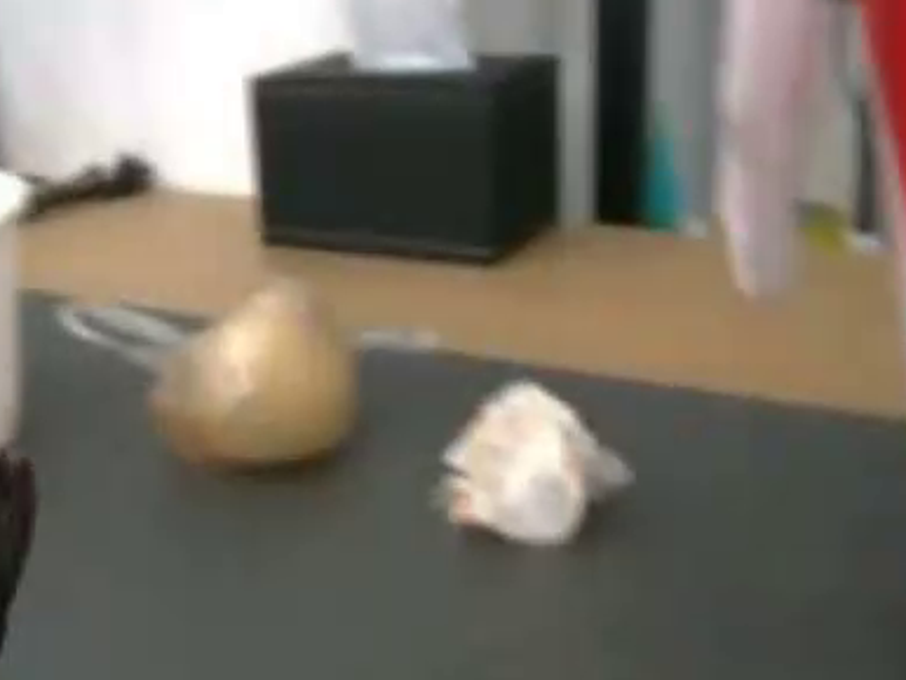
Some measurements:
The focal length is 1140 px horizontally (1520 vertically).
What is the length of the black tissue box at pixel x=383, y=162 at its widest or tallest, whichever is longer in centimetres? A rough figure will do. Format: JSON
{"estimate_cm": 22}
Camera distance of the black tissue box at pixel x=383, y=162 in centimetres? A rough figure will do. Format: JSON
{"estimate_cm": 81}
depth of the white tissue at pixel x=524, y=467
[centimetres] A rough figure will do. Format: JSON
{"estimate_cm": 46}
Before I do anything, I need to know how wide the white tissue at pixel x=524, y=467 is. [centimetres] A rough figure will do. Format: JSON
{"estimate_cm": 6}
